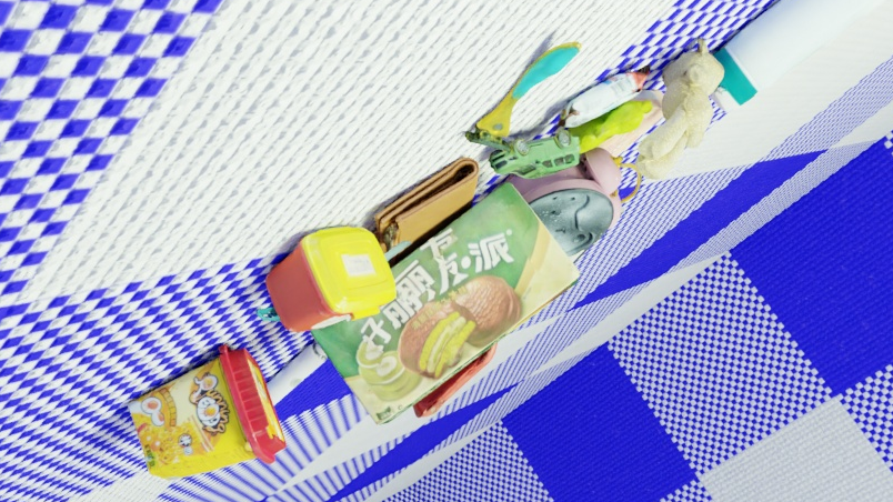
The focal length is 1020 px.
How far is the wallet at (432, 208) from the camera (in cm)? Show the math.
Edges: (374, 234), (479, 167)
Physical span parallel to the image plane: about 11.7 cm
Span in pixels = sqrt((479 - 374)^2 + (234 - 167)^2) = 125 px
Depth = focal length * physical span / span in pixels = 1020 * 11.7 / 125 = 95.5 cm
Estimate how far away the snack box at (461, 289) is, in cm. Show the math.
Edges: (345, 381), (546, 228)
Physical span parallel to the image plane: about 24.0 cm
Span in pixels = sqrt((546 - 345)^2 + (381 - 228)^2) = 253 px
Depth = focal length * physical span / span in pixels = 1020 * 24.0 / 253 = 96.8 cm
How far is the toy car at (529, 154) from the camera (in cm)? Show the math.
Edges: (491, 167), (579, 146)
Physical span parallel to the image plane: about 8.4 cm
Span in pixels = sqrt((579 - 491)^2 + (167 - 146)^2) = 90 px
Depth = focal length * physical span / span in pixels = 1020 * 8.4 / 90 = 95.2 cm
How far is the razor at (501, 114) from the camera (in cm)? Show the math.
Edges: (575, 42), (480, 144)
Physical span parallel to the image plane: about 11.2 cm
Span in pixels = sqrt((575 - 480)^2 + (144 - 42)^2) = 139 px
Depth = focal length * physical span / span in pixels = 1020 * 11.2 / 139 = 82.2 cm
